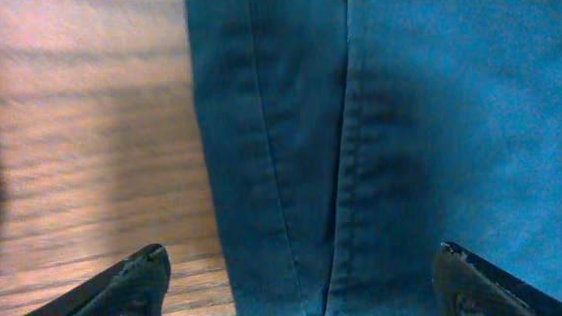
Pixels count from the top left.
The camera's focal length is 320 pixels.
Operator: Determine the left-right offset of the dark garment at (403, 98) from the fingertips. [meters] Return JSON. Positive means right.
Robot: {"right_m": 0.041}
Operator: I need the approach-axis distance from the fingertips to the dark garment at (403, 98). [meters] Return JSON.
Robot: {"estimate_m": 0.053}
